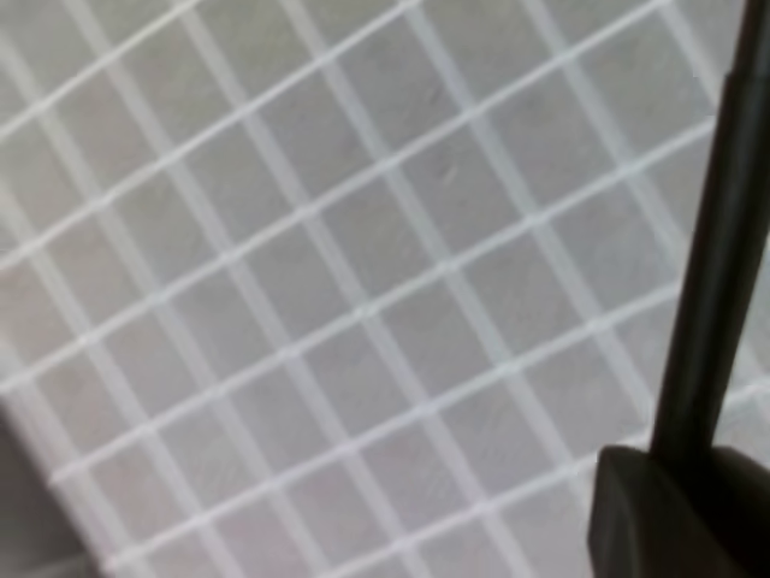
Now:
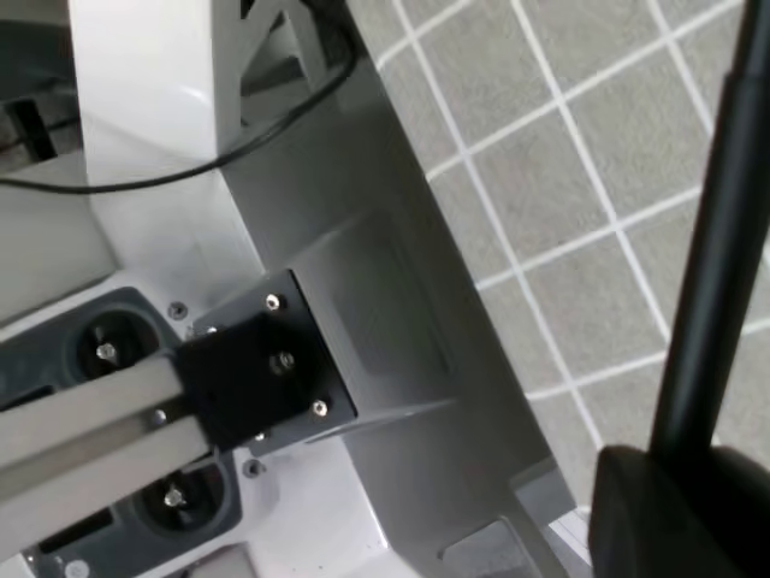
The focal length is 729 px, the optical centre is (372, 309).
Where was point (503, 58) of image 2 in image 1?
[51, 308]
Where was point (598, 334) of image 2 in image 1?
[160, 526]
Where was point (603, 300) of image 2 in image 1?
[159, 498]
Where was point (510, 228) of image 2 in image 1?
[78, 444]
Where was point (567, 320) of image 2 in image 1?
[135, 518]
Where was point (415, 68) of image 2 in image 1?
out of view
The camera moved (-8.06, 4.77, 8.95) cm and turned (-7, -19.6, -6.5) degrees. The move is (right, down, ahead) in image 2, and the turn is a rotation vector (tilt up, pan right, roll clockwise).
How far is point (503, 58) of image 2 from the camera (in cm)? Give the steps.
In image 1: (51, 308)
Lens distortion: small
Without the rotation = (51, 308) rotated by (7, 19.6, 6.5) degrees = (324, 201)
Shift in x = 324 - 503 = -179 px
Pixels from centre = 324 - 372 = -48 px
Depth = (focal length × move right - pixels from centre × move ahead) / shift = (729 × (-8.06) - (-48) × 8.95) / (-179) = (-5875.74 - (-429.6)) / (-179) = -5446.14 / (-179) = 30.4 cm
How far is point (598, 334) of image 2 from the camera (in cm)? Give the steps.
In image 1: (160, 526)
Lens distortion: small
Without the rotation = (160, 526) rotated by (7, 19.6, 6.5) degrees = (400, 415)
Shift in x = 400 - 598 = -198 px
Pixels from centre = 400 - 372 = 28 px
Depth = (focal length × move right - pixels from centre × move ahead) / shift = (729 × (-8.06) - 28 × 8.95) / (-198) = (-5875.74 - 250.6) / (-198) = -6126.34 / (-198) = 30.9 cm
